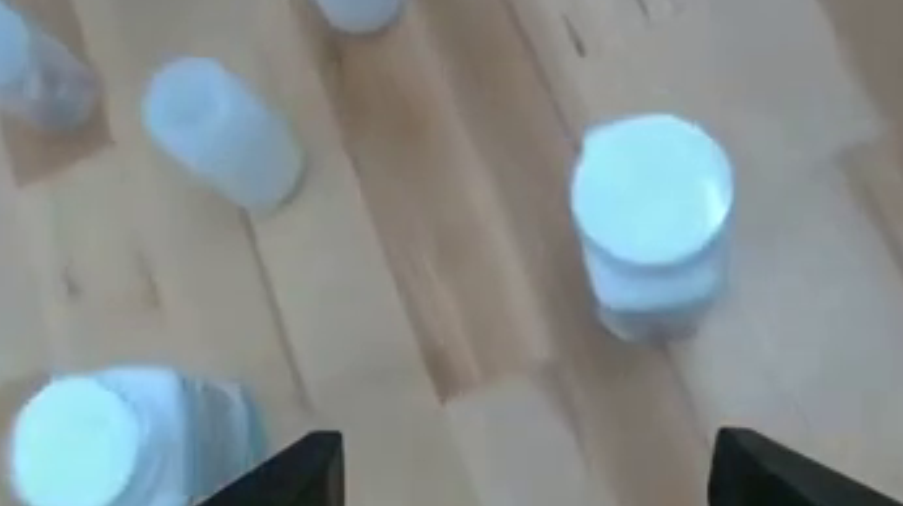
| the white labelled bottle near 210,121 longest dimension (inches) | 2.4 |
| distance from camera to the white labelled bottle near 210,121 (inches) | 10.3 |
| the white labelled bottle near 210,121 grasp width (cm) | 3.2 |
